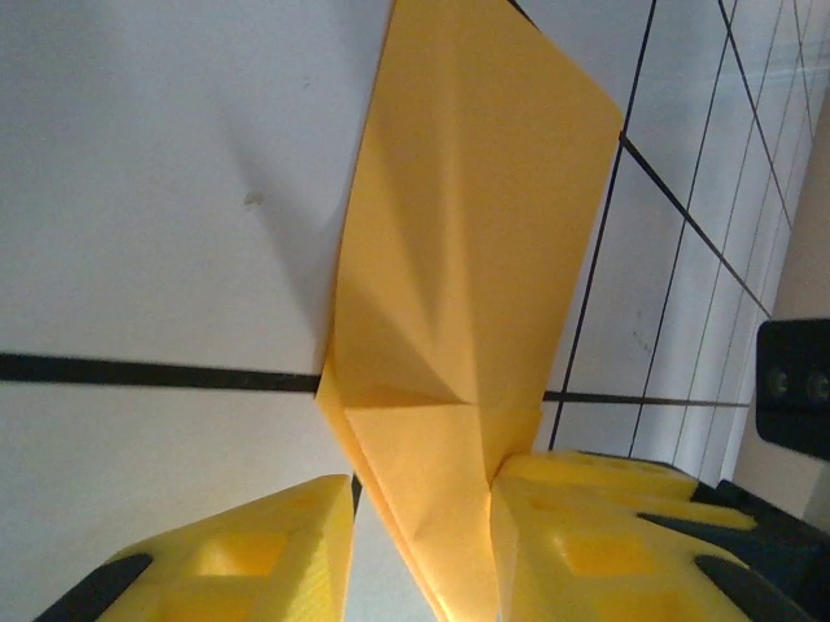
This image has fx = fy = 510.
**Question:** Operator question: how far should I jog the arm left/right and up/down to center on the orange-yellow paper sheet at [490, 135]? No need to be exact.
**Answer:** 2cm right, 5cm up

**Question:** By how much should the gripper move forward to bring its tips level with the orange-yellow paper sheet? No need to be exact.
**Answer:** about 7cm

